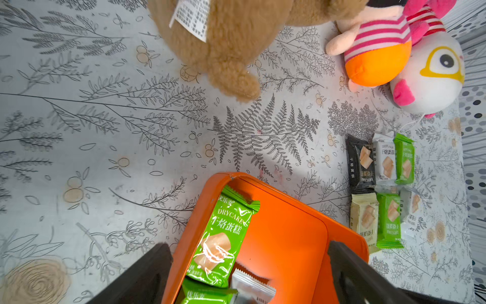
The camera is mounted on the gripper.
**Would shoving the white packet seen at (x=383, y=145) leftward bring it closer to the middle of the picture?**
Yes.

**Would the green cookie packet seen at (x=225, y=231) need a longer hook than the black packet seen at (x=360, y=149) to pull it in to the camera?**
No.

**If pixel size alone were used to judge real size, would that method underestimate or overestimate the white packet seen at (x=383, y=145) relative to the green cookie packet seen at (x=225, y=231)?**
Underestimate.

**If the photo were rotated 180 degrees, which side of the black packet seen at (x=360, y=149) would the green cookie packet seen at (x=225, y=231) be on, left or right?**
Right.

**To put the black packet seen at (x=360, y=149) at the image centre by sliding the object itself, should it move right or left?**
Left.

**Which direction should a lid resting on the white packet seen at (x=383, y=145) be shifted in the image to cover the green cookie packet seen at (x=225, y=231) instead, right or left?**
Left.

